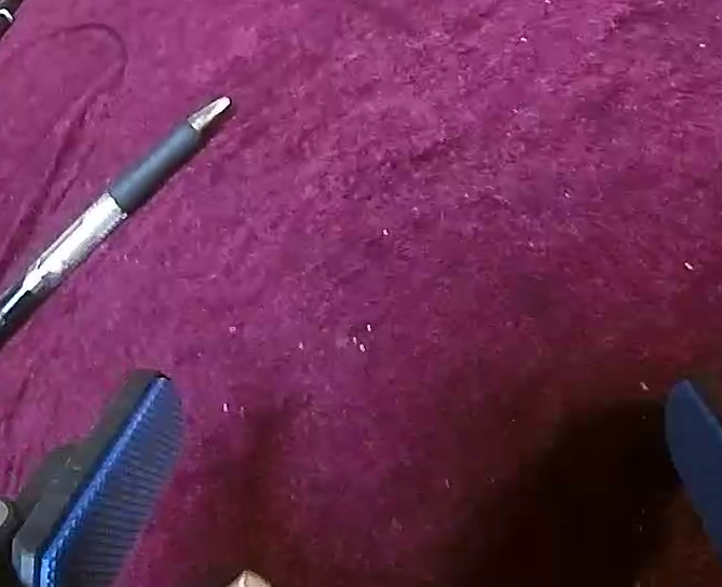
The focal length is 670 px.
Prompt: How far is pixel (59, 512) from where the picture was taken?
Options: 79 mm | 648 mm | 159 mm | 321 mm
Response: 79 mm

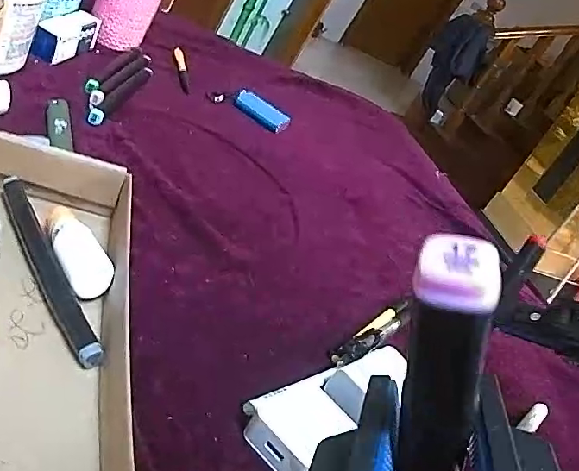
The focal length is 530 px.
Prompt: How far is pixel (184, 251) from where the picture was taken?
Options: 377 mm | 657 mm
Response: 377 mm

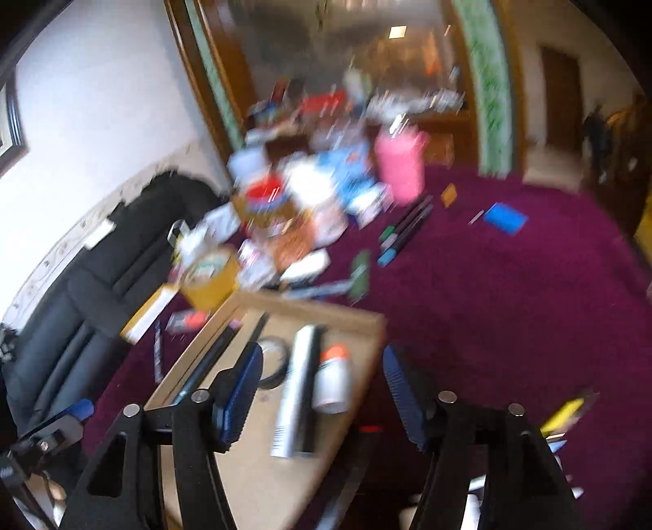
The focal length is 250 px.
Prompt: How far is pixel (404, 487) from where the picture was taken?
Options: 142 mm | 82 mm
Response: 142 mm

